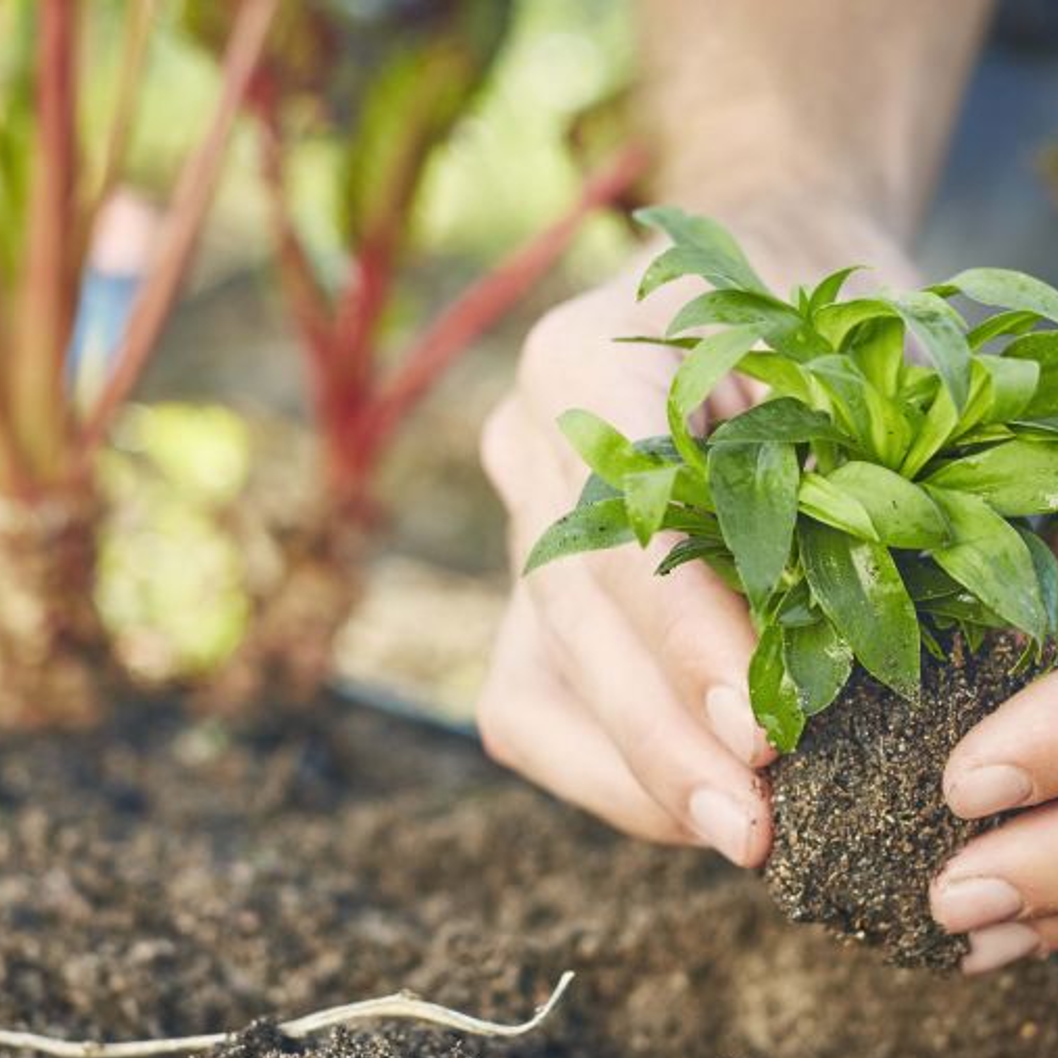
Q: what depth is the red plant stalk at (476, 314) at
Answer in a sentence.
A: The red plant stalk at (476, 314) is at a depth of 571 millimeters.
